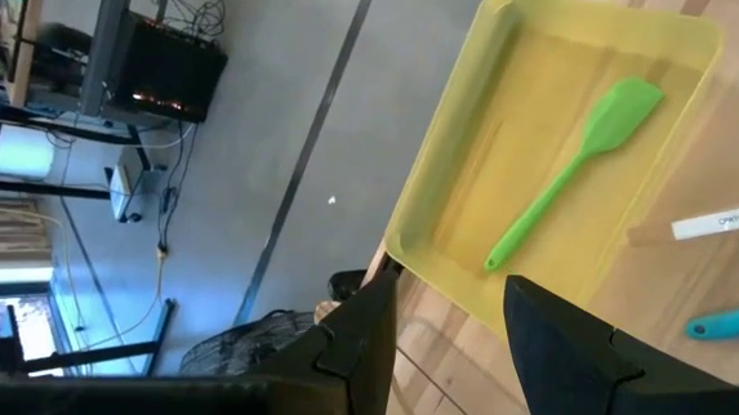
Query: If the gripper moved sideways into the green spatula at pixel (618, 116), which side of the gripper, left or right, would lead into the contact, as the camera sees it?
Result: right
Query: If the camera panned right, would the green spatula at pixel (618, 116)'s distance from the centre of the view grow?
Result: no
